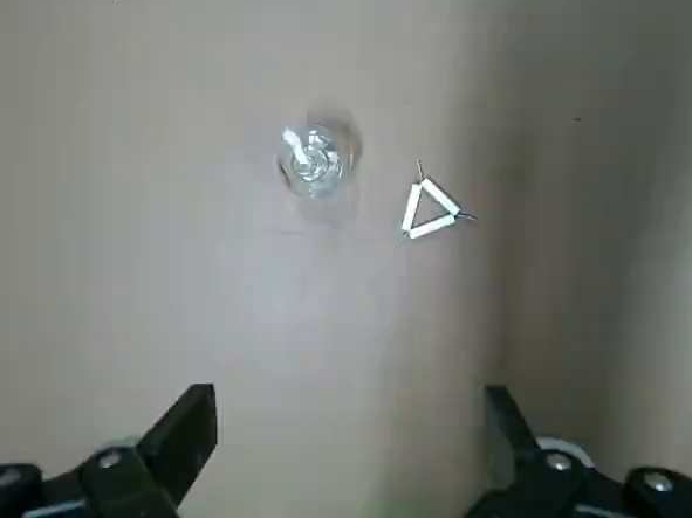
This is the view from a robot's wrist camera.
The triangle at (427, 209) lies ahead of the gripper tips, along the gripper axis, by 398 millimetres.
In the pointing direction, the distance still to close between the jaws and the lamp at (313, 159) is 395 millimetres.
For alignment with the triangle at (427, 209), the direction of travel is right.
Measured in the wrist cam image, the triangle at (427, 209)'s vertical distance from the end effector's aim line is 43 millimetres up.
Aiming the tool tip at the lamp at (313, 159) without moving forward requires 73 millimetres to the left and 102 millimetres up.
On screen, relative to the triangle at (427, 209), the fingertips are lower.
